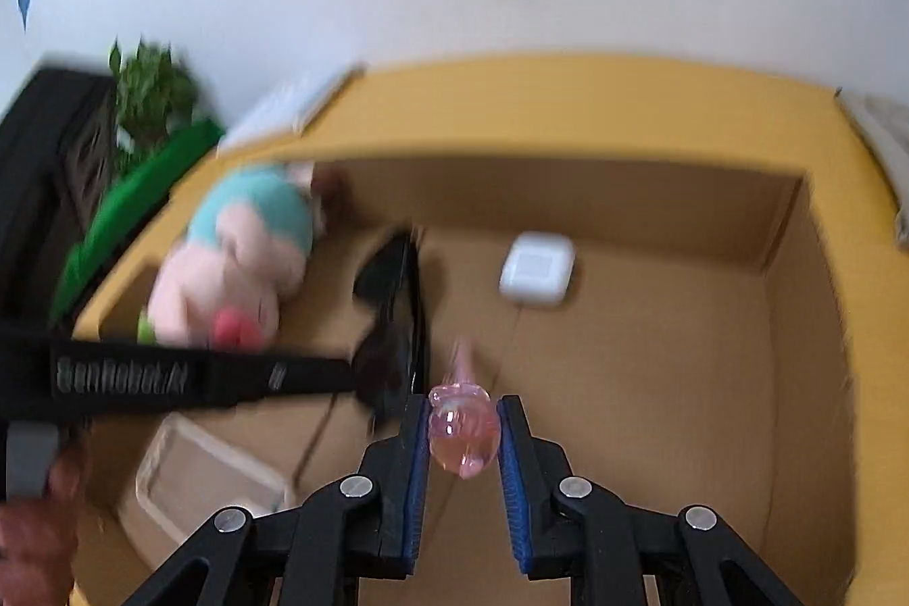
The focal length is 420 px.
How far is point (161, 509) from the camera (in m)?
0.217
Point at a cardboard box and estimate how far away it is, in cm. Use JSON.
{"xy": [687, 373], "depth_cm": 20.6}
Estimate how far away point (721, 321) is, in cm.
21.9
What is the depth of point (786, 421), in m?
0.160
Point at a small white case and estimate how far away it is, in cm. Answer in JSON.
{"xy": [537, 269], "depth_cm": 25.1}
